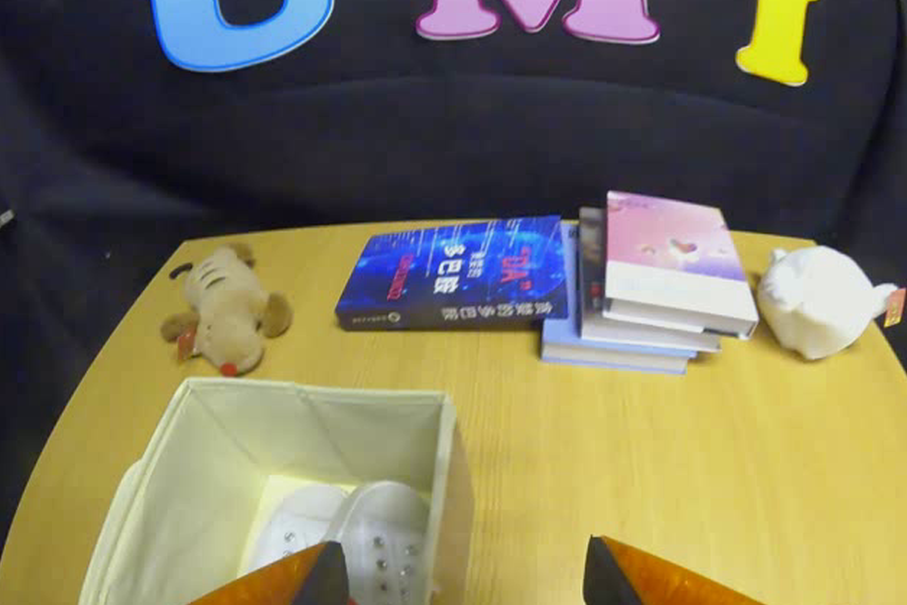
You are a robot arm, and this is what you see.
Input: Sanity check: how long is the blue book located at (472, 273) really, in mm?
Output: 262 millimeters
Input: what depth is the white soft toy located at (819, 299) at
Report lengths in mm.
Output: 426 millimeters
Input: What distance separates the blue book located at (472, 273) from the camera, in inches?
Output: 21.0 inches
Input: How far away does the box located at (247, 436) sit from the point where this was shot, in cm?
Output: 35.2 centimeters
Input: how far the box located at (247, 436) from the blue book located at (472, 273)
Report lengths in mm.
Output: 320 millimeters
